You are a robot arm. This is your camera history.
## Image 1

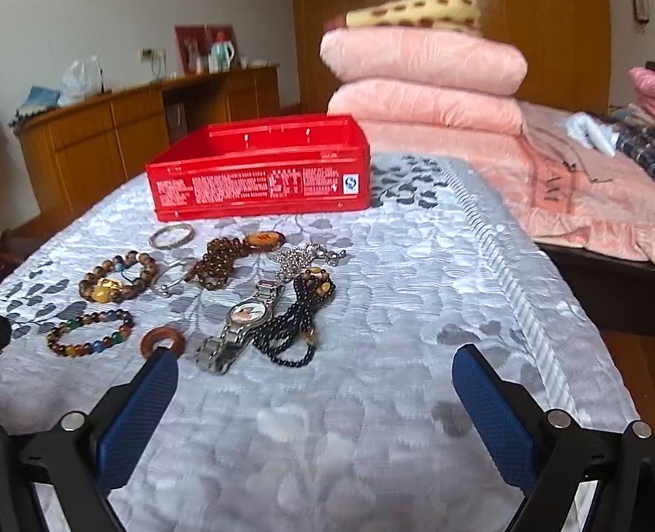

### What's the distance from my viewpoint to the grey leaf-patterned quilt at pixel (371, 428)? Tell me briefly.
Roughly 15.1 cm from the viewpoint.

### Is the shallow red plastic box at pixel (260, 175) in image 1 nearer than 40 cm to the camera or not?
yes

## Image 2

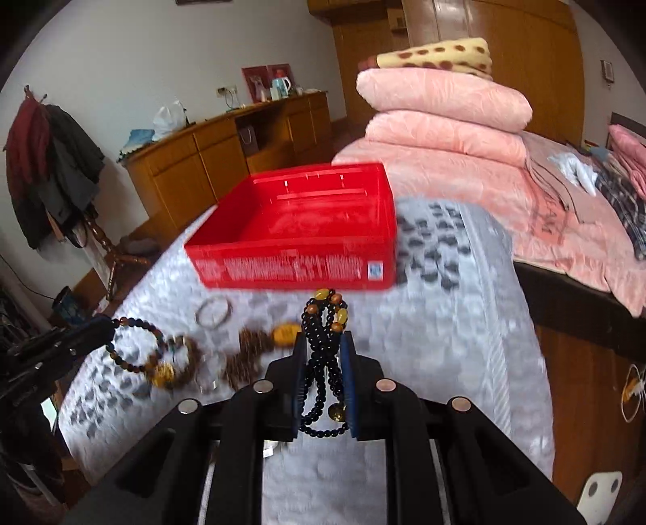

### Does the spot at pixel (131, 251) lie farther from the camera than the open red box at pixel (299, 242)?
yes

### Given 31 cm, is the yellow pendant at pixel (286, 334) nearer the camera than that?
yes

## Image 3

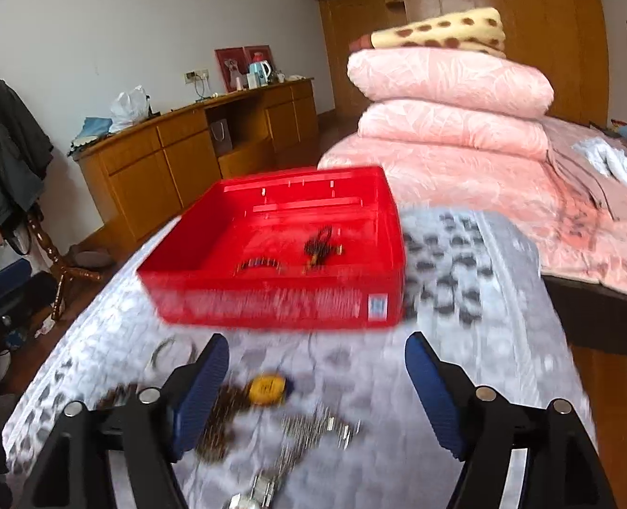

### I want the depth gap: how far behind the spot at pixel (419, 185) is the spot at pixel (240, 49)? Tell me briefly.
Something like 154.4 cm.

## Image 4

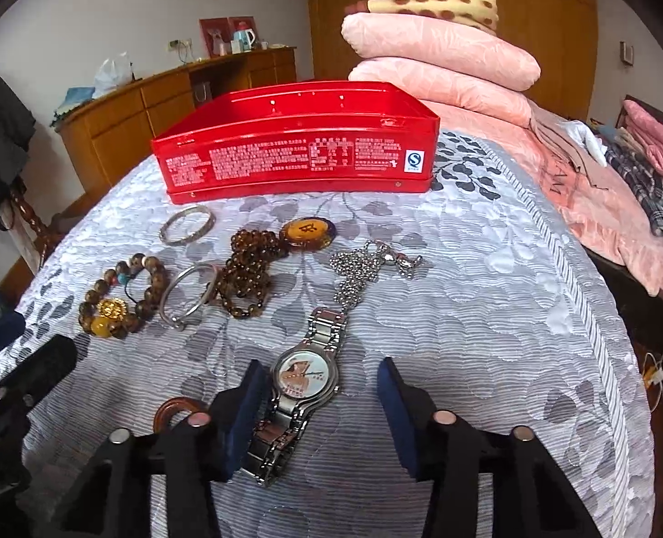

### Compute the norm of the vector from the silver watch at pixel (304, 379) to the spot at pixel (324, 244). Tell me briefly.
Roughly 9.3 cm.

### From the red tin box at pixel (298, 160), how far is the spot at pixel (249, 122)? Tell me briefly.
Estimated: 5.0 cm.

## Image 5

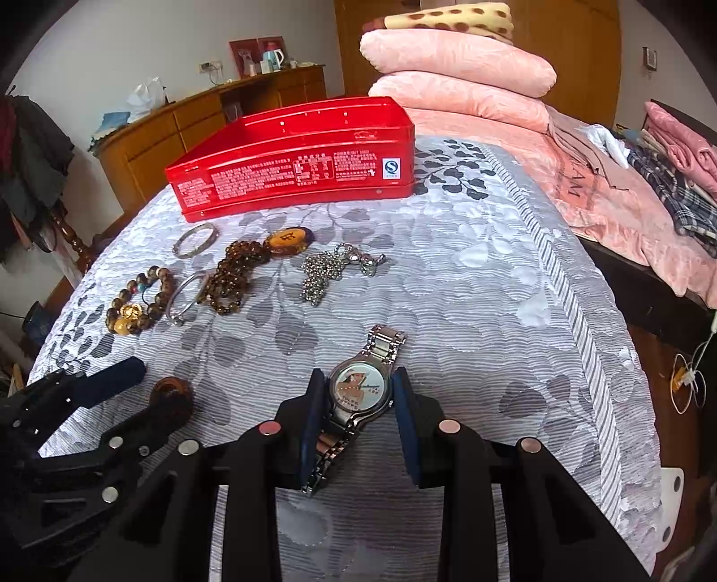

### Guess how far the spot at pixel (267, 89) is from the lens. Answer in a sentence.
It's about 165.4 cm away.

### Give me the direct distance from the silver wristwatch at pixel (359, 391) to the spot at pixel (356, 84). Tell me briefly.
Roughly 434.8 cm.

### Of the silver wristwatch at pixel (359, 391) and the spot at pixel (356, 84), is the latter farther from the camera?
yes

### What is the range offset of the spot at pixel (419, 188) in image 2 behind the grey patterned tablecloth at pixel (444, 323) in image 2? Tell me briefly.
44.9 cm behind.

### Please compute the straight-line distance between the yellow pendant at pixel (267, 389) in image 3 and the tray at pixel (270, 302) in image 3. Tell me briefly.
Around 6.9 cm.

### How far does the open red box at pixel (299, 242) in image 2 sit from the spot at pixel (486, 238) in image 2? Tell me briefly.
About 26.5 cm.

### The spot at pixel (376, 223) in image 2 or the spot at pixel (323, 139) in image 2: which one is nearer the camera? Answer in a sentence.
That would be the spot at pixel (376, 223) in image 2.

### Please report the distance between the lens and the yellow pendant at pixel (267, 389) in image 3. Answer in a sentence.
It's about 19.9 cm away.

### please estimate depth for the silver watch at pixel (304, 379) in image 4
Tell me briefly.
11.4 cm from the camera.

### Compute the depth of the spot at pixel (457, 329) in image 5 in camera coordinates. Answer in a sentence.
The depth is 14.2 cm.

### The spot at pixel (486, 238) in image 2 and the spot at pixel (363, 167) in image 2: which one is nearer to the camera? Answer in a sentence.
The spot at pixel (486, 238) in image 2 is nearer.

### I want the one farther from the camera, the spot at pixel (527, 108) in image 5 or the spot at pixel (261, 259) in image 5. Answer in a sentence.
It would be the spot at pixel (527, 108) in image 5.

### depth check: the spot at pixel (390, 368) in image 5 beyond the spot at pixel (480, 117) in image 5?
no

